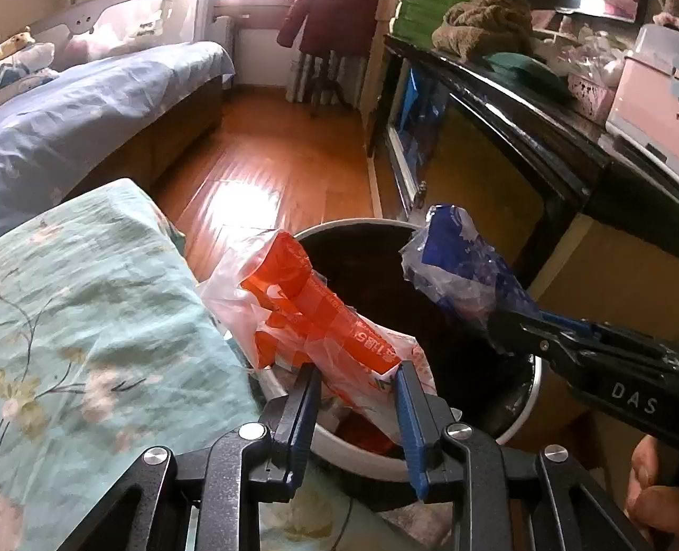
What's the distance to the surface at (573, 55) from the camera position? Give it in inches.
18.3
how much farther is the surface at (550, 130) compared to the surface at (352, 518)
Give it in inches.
3.4
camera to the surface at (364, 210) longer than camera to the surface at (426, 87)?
Yes.
